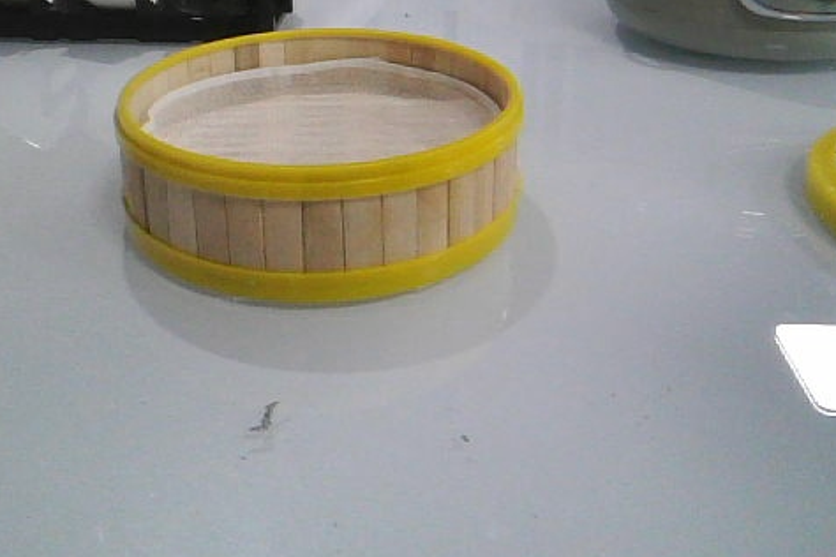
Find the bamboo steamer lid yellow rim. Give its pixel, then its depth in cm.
(835, 201), 45.5 cm
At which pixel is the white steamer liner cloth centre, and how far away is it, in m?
(290, 113), 0.543 m
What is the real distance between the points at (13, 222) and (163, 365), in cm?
16.6
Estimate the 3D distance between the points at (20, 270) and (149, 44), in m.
0.355
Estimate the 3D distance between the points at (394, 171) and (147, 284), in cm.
13.7
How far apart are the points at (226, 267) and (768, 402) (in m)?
0.236
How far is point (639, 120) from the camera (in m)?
0.609
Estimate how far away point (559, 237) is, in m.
0.465
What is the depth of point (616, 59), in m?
0.732
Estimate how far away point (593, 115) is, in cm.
61.6
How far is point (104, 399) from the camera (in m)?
0.351
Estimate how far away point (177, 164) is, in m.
0.396
